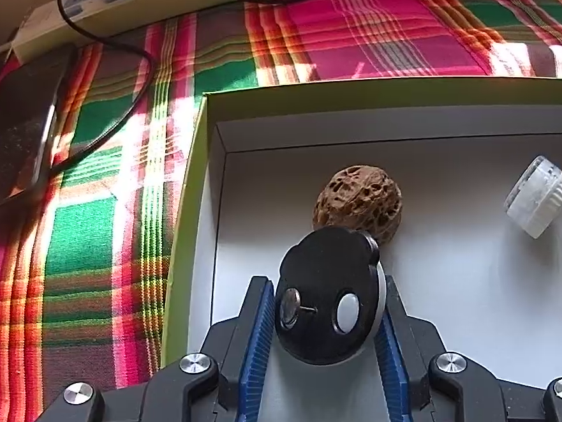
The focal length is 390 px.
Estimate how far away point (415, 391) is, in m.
0.071
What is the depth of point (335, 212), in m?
0.123
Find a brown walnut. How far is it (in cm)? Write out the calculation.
Location: (358, 201)
Edges: (320, 192), (401, 211)
Span in the image = √((401 − 320)² + (211 − 192)²) = 83 px
True span ≈ 2.8 cm
Depth = focal length × true span / span in the image = 390 × 2.8 / 83 = 13.2 cm
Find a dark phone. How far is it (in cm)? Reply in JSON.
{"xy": [8, 150], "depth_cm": 17.1}
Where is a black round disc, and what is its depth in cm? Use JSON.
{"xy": [328, 304], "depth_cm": 10.6}
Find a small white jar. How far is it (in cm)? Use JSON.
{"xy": [539, 196], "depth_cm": 12.2}
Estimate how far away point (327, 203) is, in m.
0.125
